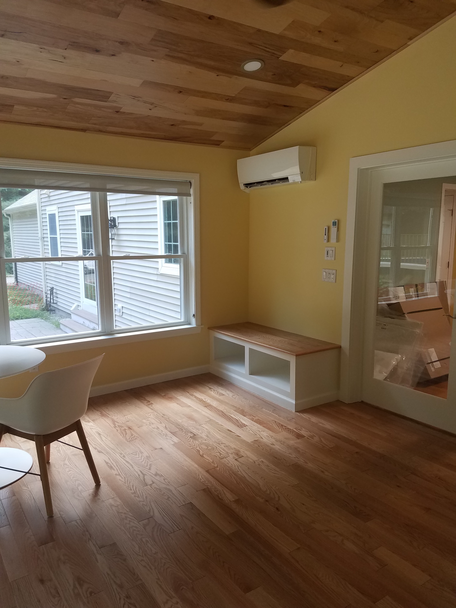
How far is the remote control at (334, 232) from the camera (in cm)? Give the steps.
Edge pixels: (335, 219), (333, 242)
Actual size parallel to the image plane ≈ 20.2 cm
Size in the image = sqrt((335 - 333)^2 + (242 - 219)^2) = 23 px
Focal length ≈ 460 px
Depth = focal length * actual size / size in the image = 460 * 20.2 / 23 = 404.0 cm
